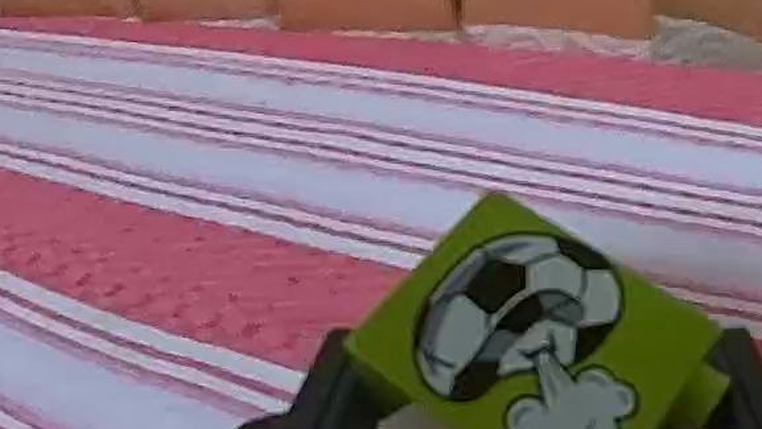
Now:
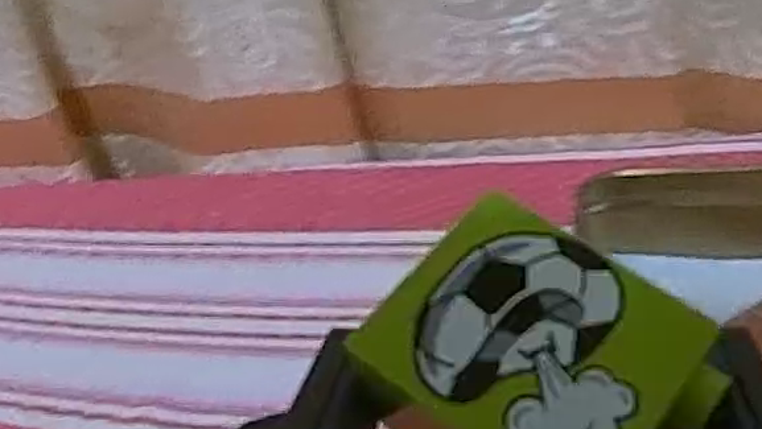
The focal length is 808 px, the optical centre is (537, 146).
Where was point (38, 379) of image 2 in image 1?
[755, 284]
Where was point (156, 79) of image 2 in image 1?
out of view
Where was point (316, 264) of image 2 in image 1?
out of view
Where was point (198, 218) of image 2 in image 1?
out of view
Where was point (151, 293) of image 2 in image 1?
out of view
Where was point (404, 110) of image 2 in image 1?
out of view
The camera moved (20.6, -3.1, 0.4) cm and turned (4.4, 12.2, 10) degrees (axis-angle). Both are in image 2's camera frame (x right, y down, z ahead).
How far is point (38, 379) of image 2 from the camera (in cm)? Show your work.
In image 1: (755, 284)
Lens distortion: too large to triangulate
Estimated depth ≈ 24.7 cm
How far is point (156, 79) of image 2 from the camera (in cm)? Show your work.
In image 1: out of view, so can't triangulate
Estimated depth ≈ 36.6 cm
